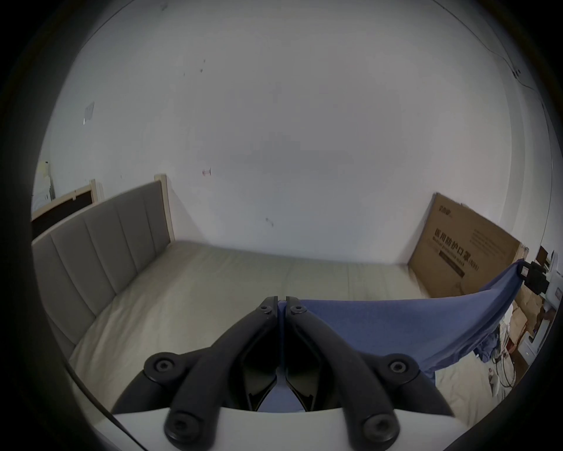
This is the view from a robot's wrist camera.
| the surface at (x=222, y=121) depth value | 619 millimeters |
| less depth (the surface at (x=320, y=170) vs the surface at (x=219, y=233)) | the surface at (x=320, y=170) |
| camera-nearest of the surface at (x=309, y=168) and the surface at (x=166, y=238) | the surface at (x=309, y=168) |
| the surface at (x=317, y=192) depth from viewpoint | 755 millimeters |
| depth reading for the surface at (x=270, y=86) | 556 millimeters |
